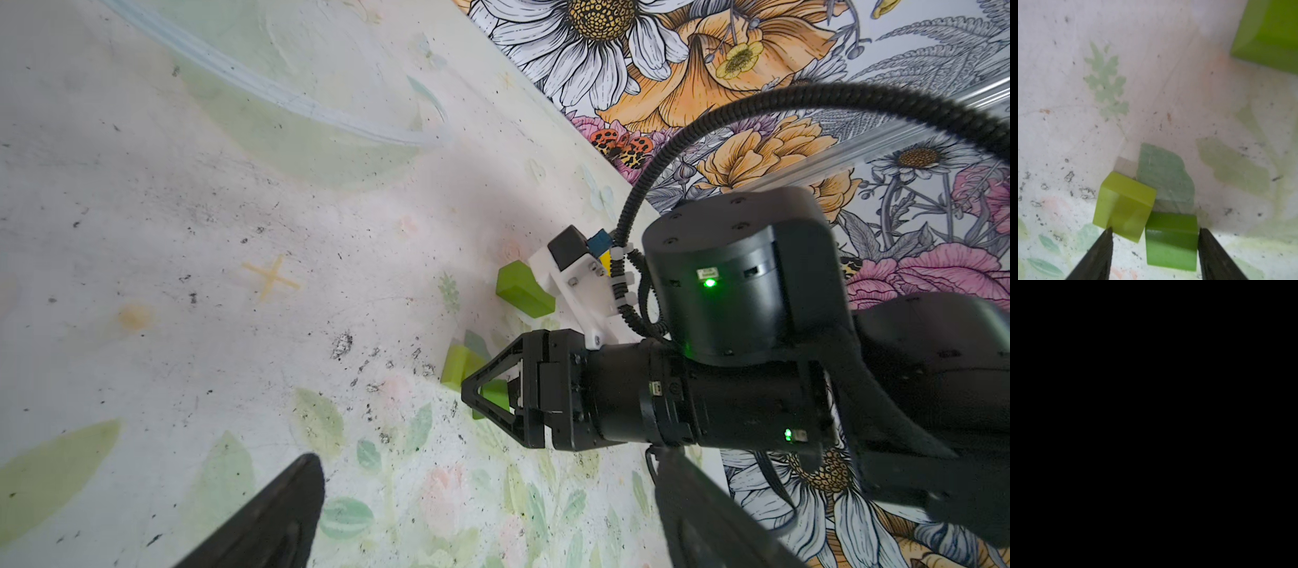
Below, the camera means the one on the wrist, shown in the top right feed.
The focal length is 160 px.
The distance of the lime cube at 1125,206 from the bench at 1033,97 is about 7.9 cm.
The real width of the darker green cube at 1171,239 is roughly 2.9 cm.
From the viewpoint of this photo, the darker green cube at 1171,239 is 8.9 cm away.
